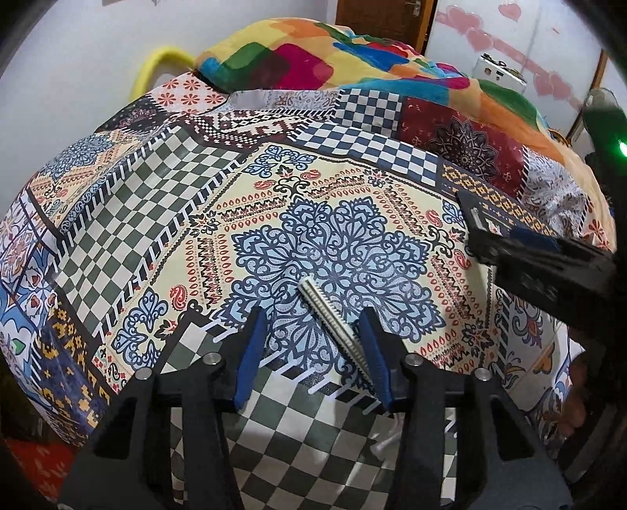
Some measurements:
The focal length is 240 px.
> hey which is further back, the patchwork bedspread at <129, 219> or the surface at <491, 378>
patchwork bedspread at <129, 219>
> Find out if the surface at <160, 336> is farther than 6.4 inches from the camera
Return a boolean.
false
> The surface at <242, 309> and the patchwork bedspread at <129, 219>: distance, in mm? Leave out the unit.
136
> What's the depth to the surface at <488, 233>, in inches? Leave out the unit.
5.6
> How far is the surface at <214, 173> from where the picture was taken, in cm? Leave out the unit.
19.2
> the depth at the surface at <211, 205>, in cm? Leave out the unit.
17.1
